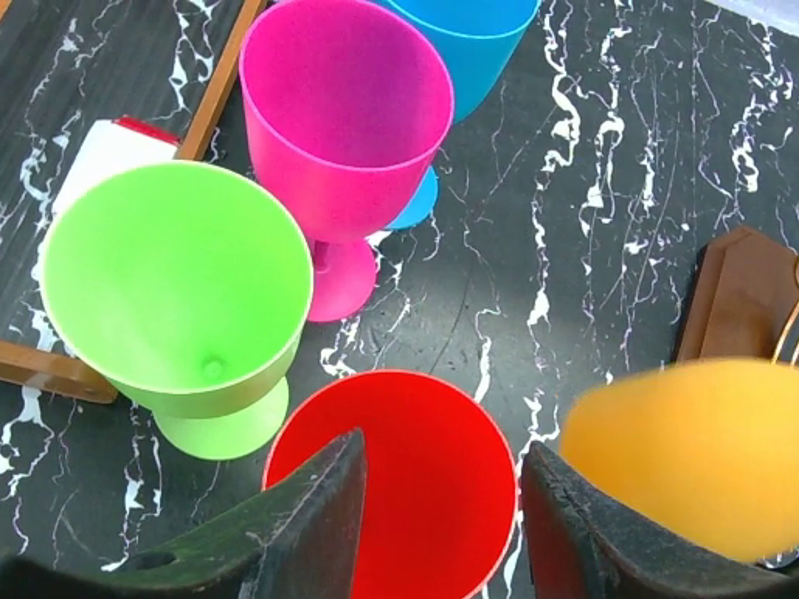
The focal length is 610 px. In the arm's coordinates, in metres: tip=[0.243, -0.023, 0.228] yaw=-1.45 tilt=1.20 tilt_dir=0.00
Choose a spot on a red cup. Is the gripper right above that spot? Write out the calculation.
Red cup: at (413, 506)
Where the gripper would land: (371, 497)
Offset right in the picture ≈ 0.015 m
Offset up in the picture ≈ -0.003 m
Picture right, in the arm's axes = (cos(yaw), sin(yaw)) = (cos(-1.45), sin(-1.45)) = (0.121, -0.993)
Picture up, in the arm's axes = (-sin(yaw), cos(yaw)) = (0.993, 0.121)
Move = offset right × picture right + offset up × picture up = 0.015 × (0.121, -0.993) + (-0.003) × (0.993, 0.121) = (-0.001, -0.015) m
Goal = tip + move = (0.243, -0.023) + (-0.001, -0.015) = (0.242, -0.038) m
Distance to move = √((-0.001)² + (-0.015)²) = 0.015 m
Lined up (within 0.02 m)? 0.015 < 0.02, so yes
